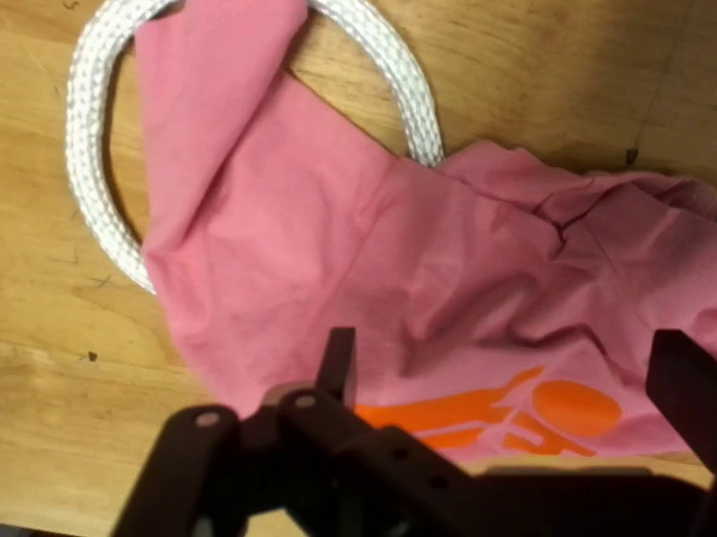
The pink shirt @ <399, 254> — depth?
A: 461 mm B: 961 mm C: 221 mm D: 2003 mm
C

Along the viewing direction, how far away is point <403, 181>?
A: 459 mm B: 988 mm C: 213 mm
C

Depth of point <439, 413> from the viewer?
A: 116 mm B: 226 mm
B

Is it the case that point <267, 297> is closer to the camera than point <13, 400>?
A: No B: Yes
B

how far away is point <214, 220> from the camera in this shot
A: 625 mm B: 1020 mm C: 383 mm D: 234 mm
D

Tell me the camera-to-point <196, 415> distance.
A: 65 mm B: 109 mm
B

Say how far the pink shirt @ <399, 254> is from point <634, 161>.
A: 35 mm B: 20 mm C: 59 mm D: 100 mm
D

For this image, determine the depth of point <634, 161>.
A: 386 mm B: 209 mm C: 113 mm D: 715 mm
B

